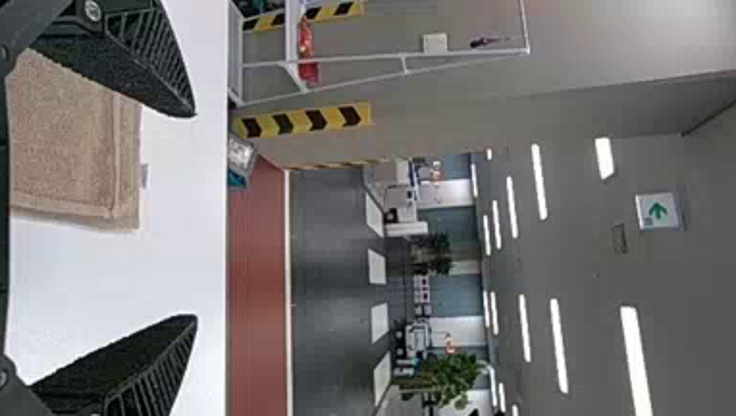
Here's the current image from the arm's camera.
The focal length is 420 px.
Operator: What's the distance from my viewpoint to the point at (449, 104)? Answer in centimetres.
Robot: 215.4 cm
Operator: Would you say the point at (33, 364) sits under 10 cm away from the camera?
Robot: no
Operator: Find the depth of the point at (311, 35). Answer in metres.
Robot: 2.138 m
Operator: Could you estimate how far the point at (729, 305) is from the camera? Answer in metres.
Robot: 2.389 m
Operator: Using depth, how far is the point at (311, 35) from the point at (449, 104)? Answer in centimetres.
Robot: 79.2 cm
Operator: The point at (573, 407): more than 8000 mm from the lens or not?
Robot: no
